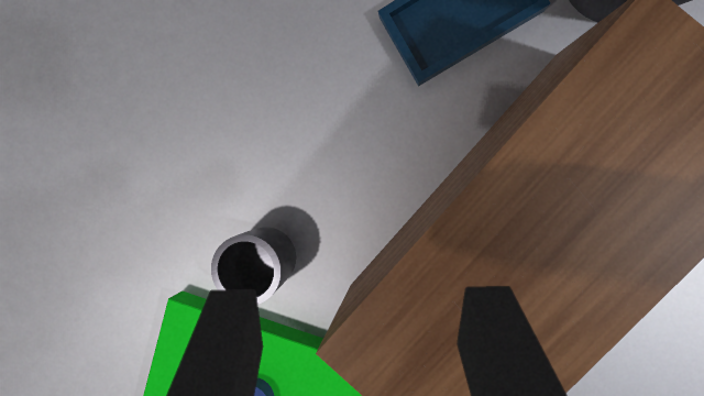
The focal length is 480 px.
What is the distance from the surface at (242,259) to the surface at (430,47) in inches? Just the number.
5.6
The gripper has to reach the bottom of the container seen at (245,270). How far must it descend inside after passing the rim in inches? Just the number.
1.1
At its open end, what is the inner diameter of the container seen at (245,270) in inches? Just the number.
1.1
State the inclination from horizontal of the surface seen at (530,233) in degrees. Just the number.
0
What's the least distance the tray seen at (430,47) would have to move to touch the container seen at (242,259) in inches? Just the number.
4.0
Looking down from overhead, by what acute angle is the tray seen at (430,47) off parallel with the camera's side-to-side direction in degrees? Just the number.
30
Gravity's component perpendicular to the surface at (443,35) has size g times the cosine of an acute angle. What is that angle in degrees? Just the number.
0
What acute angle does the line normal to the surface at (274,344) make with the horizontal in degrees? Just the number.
90
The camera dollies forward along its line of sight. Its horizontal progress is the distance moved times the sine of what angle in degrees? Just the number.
8
